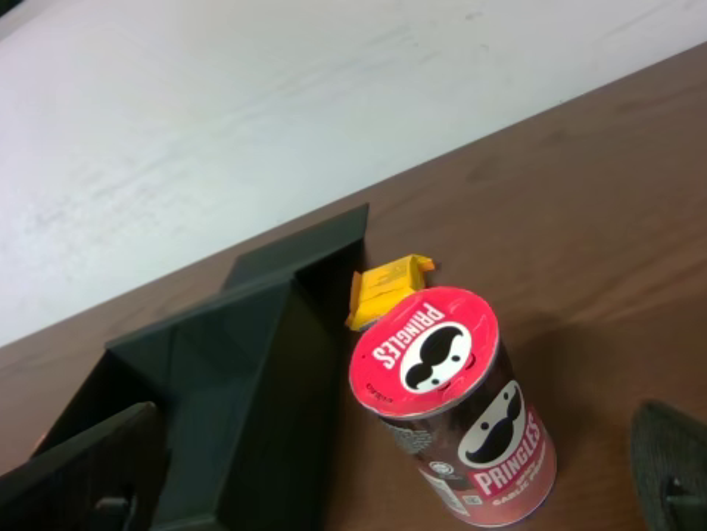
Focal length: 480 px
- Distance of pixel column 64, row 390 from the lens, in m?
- approximately 0.596 meters
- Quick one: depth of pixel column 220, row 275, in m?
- approximately 0.638 meters
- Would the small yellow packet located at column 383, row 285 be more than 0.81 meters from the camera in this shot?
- nope
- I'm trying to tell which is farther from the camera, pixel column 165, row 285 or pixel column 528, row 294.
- pixel column 165, row 285
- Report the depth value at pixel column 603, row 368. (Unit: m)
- approximately 0.262 meters
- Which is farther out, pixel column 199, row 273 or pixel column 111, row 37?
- pixel column 199, row 273
